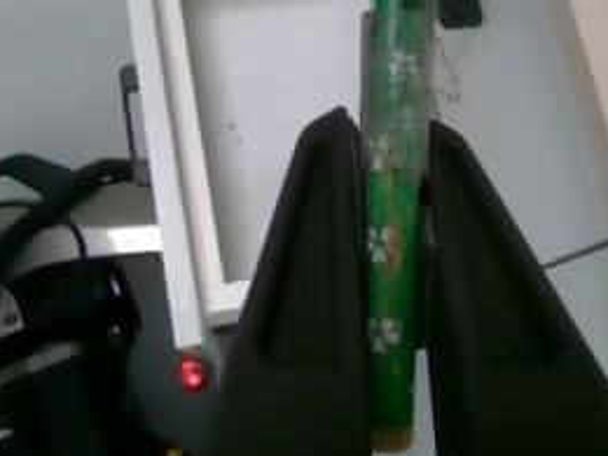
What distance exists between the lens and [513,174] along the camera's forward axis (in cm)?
39.2

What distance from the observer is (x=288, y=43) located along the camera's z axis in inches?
27.38

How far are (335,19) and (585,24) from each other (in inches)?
17.90

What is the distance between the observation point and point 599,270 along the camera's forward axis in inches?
11.99

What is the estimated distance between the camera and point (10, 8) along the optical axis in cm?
109.7

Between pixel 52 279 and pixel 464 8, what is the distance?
1.852 ft

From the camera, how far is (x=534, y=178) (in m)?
0.363

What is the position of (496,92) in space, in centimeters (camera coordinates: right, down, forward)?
(10.2, -7.2, 39.6)

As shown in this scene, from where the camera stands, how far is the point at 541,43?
0.327 m

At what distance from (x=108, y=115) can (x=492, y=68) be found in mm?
779

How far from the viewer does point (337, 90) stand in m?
0.687

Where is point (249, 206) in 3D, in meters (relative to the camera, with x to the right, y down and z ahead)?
(-0.049, -0.019, 0.678)

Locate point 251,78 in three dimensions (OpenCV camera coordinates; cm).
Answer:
(-4.9, -13.8, 69.4)

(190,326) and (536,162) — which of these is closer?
(536,162)

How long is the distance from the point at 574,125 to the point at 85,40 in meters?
0.917

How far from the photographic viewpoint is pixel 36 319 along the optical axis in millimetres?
815

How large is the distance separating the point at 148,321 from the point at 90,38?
1.631 ft

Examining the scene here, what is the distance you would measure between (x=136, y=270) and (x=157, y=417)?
5.96 inches

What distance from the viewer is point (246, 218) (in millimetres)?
677
